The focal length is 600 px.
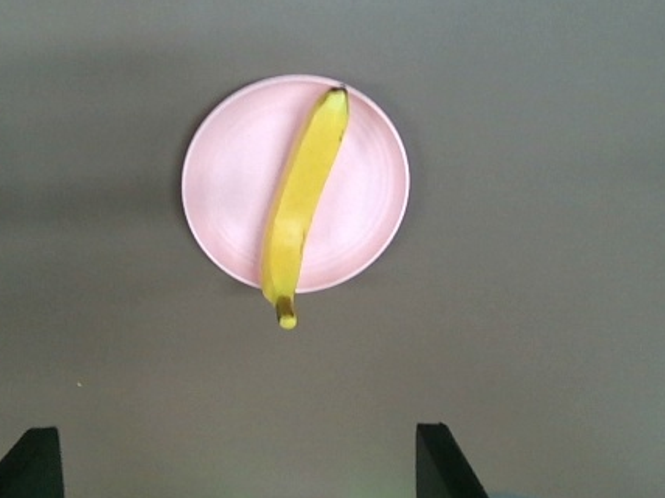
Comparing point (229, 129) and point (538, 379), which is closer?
point (229, 129)

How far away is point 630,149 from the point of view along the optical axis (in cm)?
56.8

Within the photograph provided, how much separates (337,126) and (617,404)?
0.455m

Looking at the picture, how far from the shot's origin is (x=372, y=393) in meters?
0.644

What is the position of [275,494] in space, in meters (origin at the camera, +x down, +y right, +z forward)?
(0.275, -0.065, 0.685)

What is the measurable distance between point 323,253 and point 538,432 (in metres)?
0.333

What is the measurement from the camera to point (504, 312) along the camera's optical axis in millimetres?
623

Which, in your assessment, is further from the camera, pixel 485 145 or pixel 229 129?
pixel 485 145

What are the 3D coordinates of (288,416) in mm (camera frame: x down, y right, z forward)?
(177, -48, 644)

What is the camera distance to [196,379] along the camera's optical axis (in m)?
0.611

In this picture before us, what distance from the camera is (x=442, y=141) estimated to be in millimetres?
542

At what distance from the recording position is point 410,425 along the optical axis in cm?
66.8

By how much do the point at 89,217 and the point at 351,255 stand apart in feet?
0.793

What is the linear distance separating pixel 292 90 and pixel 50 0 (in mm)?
207

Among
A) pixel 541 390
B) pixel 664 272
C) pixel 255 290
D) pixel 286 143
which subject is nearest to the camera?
pixel 286 143

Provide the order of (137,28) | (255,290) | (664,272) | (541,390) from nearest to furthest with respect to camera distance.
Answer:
(137,28) → (255,290) → (664,272) → (541,390)

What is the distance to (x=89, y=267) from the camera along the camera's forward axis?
0.546 metres

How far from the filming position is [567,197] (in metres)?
0.580

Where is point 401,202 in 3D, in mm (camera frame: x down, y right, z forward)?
(-42, 60, 536)

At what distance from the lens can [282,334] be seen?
0.602 m

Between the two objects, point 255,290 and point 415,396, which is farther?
point 415,396

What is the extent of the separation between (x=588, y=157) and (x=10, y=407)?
616 mm

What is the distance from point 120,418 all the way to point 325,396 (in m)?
0.215
